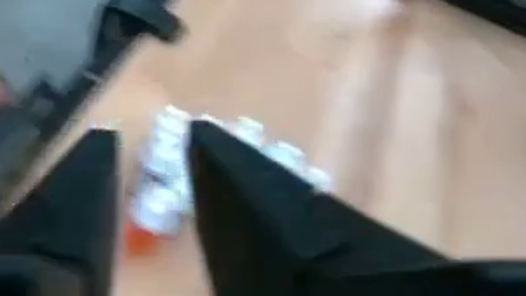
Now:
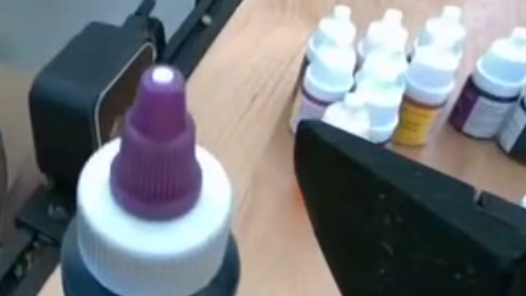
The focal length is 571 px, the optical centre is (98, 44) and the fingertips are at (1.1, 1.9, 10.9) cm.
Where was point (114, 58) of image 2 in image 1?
[3, 143]
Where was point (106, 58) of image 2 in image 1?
out of view
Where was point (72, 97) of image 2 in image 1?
out of view
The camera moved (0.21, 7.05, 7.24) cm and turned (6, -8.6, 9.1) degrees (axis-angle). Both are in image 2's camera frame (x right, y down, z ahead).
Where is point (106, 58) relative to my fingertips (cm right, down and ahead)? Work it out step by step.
Match in image 1: out of view, so can't triangulate
Estimated depth: about 19.3 cm
Right of the camera = (x - centre x) * depth / focal length = (106 - 98) * 19.3 / 571 = 0.3 cm
Down from the camera = (y - centre y) * depth / focal length = (58 - 44) * 19.3 / 571 = 0.5 cm
Offset = (right, down, depth) - fingertips = (0.3, 0.5, 19.3) - (1.1, 1.9, 10.9) = (-0.8, -1.4, 8.4) cm
Would the fingertips close on that exact spot? no
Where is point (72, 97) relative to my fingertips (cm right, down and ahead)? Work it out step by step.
Match in image 1: out of view, so can't triangulate
Estimated depth: about 18.0 cm
Right of the camera = (x - centre x) * depth / focal length = (72 - 98) * 18.0 / 571 = -0.8 cm
Down from the camera = (y - centre y) * depth / focal length = (97 - 44) * 18.0 / 571 = 1.7 cm
Offset = (right, down, depth) - fingertips = (-0.8, 1.7, 18.0) - (1.1, 1.9, 10.9) = (-1.9, -0.2, 7.1) cm
Would the fingertips close on that exact spot? no
